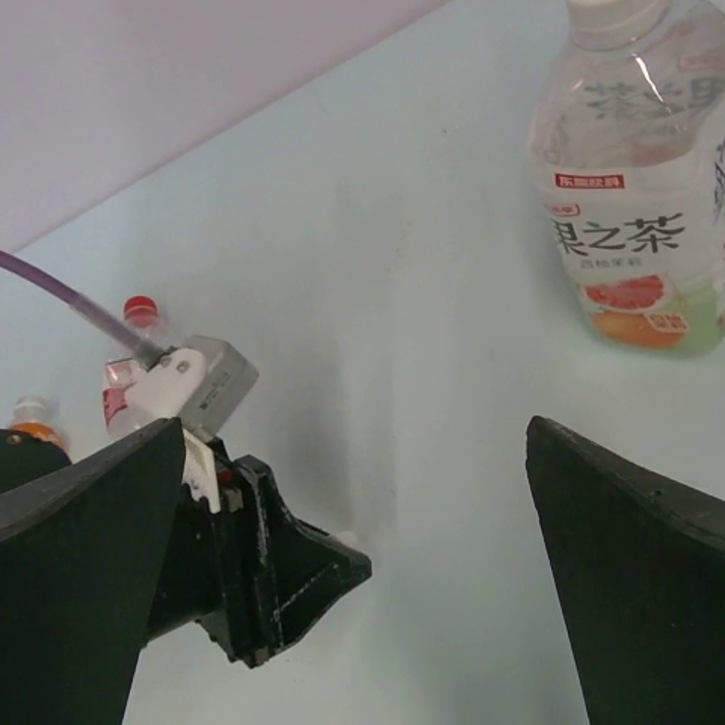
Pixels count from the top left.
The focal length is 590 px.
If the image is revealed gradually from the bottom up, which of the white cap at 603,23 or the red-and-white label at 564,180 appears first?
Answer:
the red-and-white label
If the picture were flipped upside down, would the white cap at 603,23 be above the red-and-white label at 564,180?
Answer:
no
